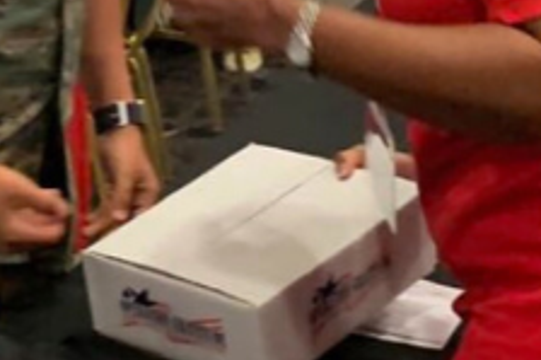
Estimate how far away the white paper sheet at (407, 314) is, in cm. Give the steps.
Edges: (363, 327), (457, 327)
Actual span ≈ 9.3 cm
Span in pixels = 457 - 363 = 94 px
Focal length ≈ 1530 px
Distance from the camera = focal length × actual span / span in pixels = 1530 × 9.3 / 94 = 151.4 cm
